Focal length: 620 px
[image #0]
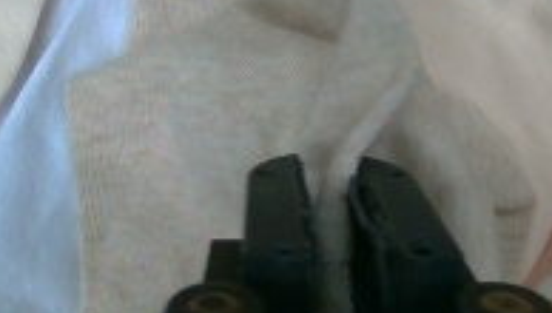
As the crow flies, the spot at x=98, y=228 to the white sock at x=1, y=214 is 2.3 centimetres.
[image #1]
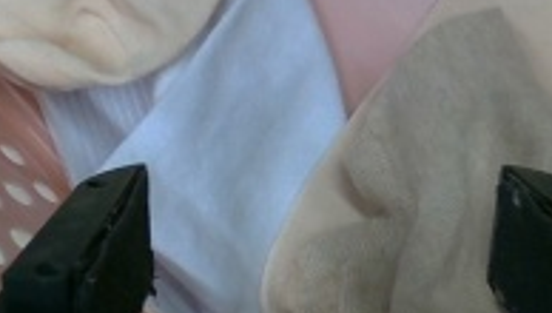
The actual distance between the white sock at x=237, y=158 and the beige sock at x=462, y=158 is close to 6.1 centimetres.
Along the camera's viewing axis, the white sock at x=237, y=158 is 17.6 centimetres out.
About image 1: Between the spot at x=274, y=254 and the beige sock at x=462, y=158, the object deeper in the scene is the spot at x=274, y=254.
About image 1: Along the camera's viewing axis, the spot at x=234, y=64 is 17.4 centimetres out.
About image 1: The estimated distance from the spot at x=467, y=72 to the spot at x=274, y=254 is 7.5 centimetres.
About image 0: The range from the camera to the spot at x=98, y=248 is 12.2 centimetres.
